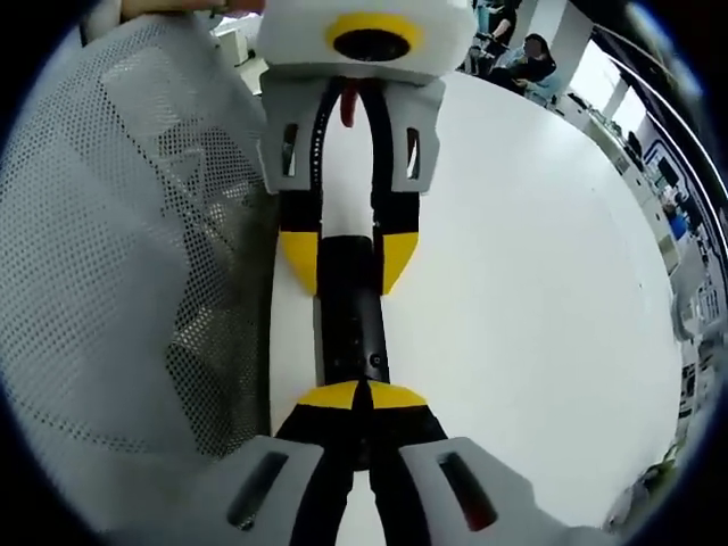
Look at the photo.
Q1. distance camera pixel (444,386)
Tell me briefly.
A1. The depth is 14.6 cm.

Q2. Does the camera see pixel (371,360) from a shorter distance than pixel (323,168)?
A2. Yes

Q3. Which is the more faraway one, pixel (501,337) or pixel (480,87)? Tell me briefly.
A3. Pixel (480,87) is farther.

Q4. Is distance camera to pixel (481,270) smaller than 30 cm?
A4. Yes

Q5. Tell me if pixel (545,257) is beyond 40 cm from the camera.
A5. No

